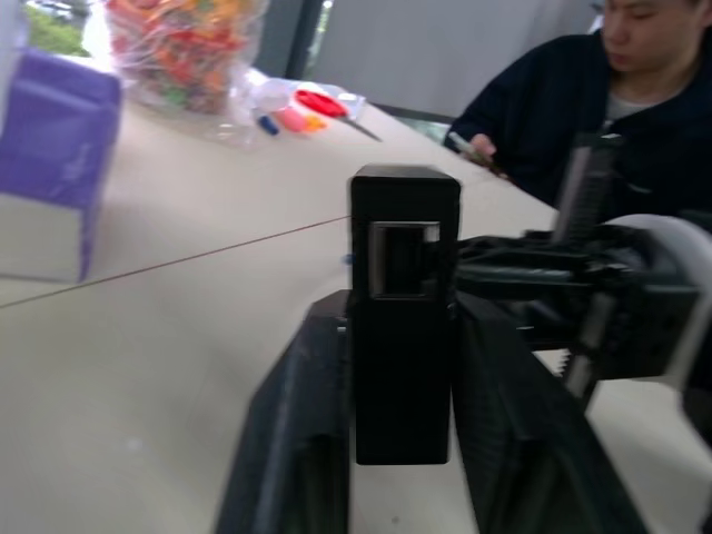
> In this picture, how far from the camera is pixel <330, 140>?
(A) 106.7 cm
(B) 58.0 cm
(B) 58.0 cm
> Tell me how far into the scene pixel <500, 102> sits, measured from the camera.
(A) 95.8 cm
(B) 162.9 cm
(A) 95.8 cm
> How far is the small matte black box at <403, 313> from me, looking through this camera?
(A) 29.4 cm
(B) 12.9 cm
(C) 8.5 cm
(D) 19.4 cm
(C) 8.5 cm
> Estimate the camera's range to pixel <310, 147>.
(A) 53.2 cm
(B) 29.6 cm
(A) 53.2 cm
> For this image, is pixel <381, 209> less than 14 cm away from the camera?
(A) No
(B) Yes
(B) Yes
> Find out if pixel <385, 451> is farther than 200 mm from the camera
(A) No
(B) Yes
(A) No
